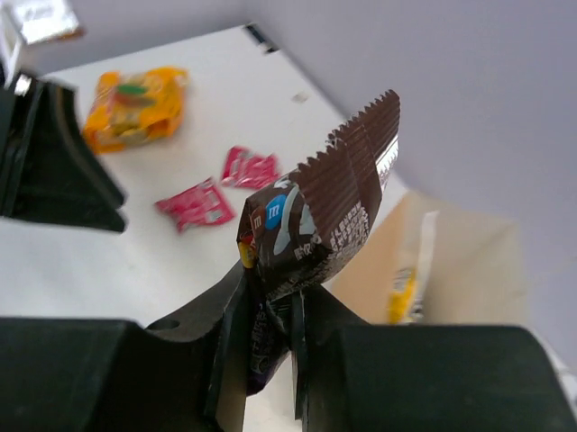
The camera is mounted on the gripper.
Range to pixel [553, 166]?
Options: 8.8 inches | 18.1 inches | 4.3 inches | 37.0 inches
18.1 inches
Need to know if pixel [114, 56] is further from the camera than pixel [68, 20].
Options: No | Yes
Yes
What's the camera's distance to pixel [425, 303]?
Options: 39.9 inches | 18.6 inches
18.6 inches
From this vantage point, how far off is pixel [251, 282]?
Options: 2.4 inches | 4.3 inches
4.3 inches
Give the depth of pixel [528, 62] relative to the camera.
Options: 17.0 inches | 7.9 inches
17.0 inches
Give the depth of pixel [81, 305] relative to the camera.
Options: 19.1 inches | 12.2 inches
19.1 inches
